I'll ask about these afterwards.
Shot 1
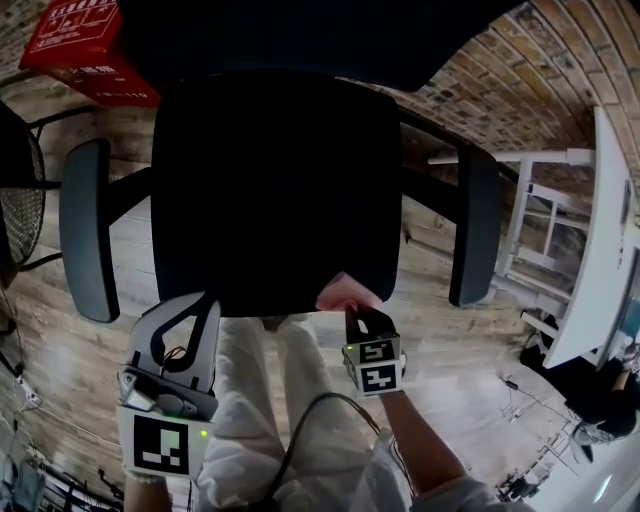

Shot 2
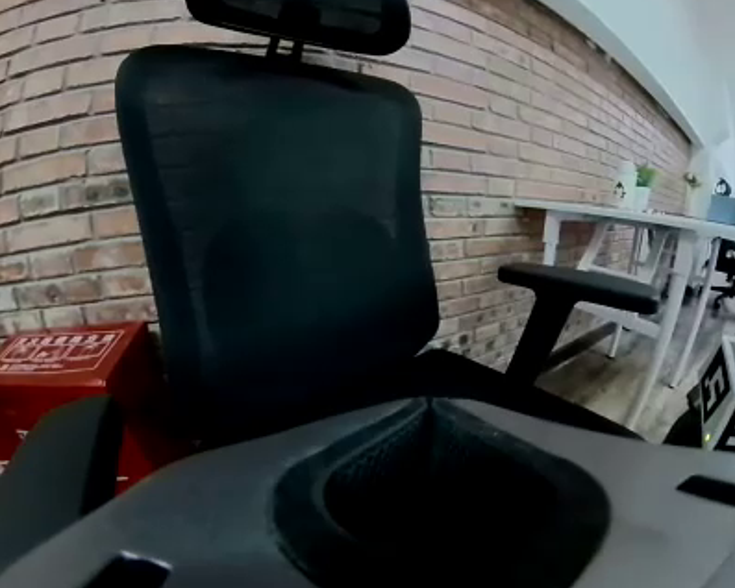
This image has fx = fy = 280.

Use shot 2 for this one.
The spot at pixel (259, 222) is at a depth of 15.6 inches.
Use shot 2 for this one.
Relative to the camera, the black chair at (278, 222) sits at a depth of 16.1 inches.
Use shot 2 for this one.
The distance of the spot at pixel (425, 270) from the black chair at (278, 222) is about 11.4 inches.
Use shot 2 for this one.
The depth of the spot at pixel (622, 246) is 44.4 inches.
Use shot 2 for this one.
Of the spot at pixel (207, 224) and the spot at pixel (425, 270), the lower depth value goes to the spot at pixel (207, 224).
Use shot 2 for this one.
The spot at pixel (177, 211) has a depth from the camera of 13.4 inches.
